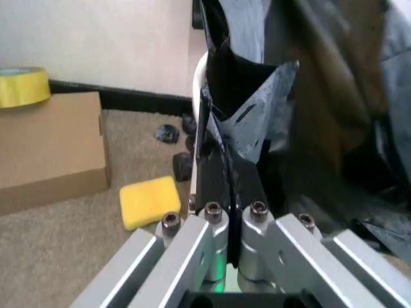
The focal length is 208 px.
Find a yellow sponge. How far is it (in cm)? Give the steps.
Location: (149, 201)
Endpoints: (121, 210), (177, 192)
Size in pixels = √((177 - 121)² + (210 - 192)²) = 59 px
Physical size ≈ 11.4 cm
Distance from the camera = focal length × physical size / size in pixels = 208 × 11.4 / 59 = 40.2 cm
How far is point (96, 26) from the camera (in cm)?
42.9
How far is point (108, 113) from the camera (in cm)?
55.1
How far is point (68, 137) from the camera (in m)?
0.40
